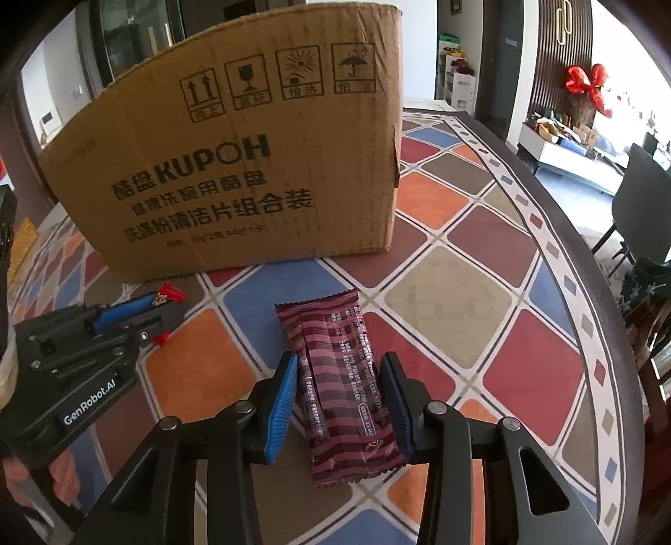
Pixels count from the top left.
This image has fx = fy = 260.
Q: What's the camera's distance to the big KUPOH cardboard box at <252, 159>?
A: 0.106 m
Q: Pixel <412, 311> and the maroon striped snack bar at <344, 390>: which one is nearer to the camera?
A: The maroon striped snack bar at <344, 390>
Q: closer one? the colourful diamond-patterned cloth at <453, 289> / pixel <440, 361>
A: Pixel <440, 361>
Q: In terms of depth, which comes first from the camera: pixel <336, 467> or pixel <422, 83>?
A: Pixel <336, 467>
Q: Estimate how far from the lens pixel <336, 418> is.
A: 0.098 m
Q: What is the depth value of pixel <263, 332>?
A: 0.147 m
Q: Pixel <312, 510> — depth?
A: 0.088 m
